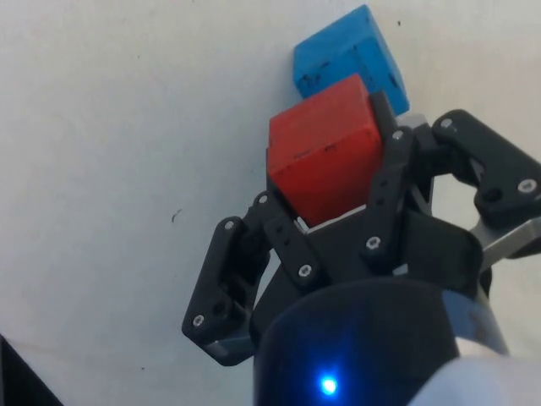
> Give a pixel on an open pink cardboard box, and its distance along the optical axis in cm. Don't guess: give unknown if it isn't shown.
unknown
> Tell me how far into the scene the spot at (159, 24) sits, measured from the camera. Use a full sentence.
The spot at (159, 24) sits 31.8 centimetres from the camera.
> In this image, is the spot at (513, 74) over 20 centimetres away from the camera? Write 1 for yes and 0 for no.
1
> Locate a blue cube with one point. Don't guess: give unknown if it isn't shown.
(348, 60)
